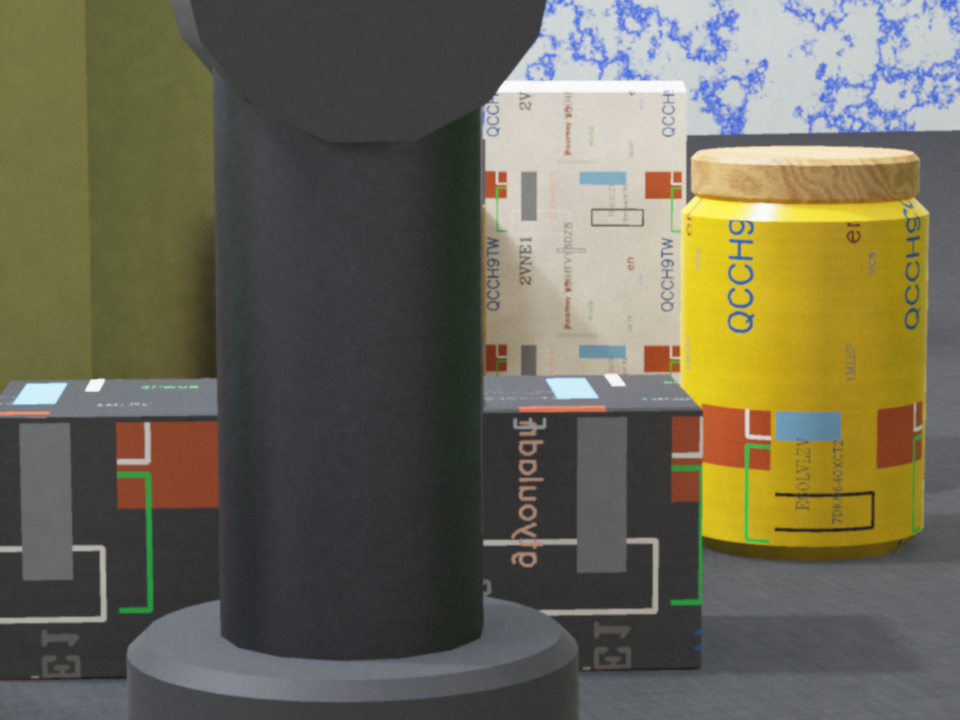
Quick check: how far is the jar at column 807, row 348 from the box at column 584, row 227?
0.159 m.
How far does the jar at column 807, row 348 lie from the point of view of this shot?
0.937 m.
The box at column 584, row 227 is how far from the camera?
1.074 m.
At what distance from the camera does the surface at column 680, row 87 appear?
1.091 m.
The surface at column 591, row 560 vs the surface at column 687, row 335, which is nearer the lens?
The surface at column 591, row 560.
What's nearer the camera in this picture, the surface at column 893, row 614 or the surface at column 238, row 624?
The surface at column 238, row 624.
What's the camera depth reading for the surface at column 6, row 481?
0.783 m.
Tell me the distance from the viewpoint to the surface at column 529, row 110.
1.070 m.
